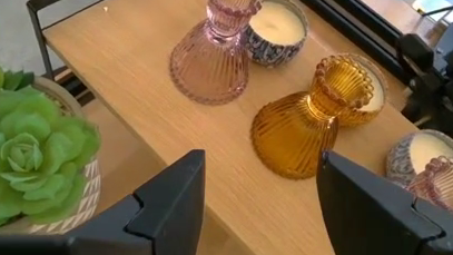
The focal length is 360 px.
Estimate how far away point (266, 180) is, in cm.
27.8
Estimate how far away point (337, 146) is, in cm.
31.0
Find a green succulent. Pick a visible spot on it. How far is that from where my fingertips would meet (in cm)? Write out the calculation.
Where the fingertips would meet: pixel (260, 165), depth ≈ 11.0 cm
Green succulent: pixel (25, 147), depth ≈ 23.9 cm
Forward = object depth - fingertip depth = 23.9 - 11.0 = 12.9 cm
Right of the fingertips ≈ -14.5 cm
Down from the fingertips ≈ 1.1 cm
Total distance = √(forward² + right² + down²) = √(12.9² + (-14.5)² + 1.1²) = 19.4 cm
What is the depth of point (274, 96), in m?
0.32
